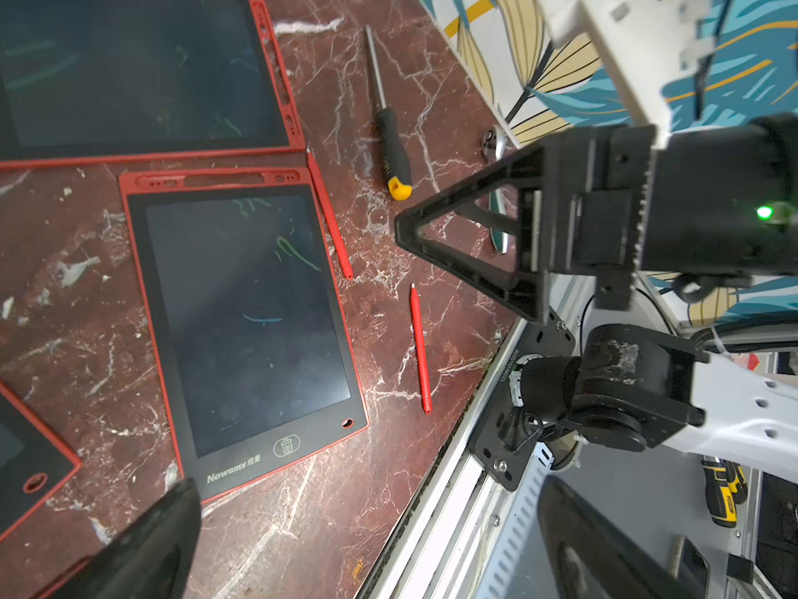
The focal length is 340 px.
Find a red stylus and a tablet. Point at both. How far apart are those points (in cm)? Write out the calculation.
Red stylus: pixel (415, 296), depth ≈ 34.3 cm
Tablet: pixel (227, 239), depth ≈ 27.1 cm
Offset in the image plane ≈ 16.3 cm
Depth offset = 34.3 - 27.1 = 7.2 cm
Total distance = √(offset in the image plane² + depth offset²) = √(16.3² + 7.2²) = 17.8 cm
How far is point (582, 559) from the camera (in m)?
0.076
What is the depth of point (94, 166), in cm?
24.1
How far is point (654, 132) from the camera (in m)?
0.119
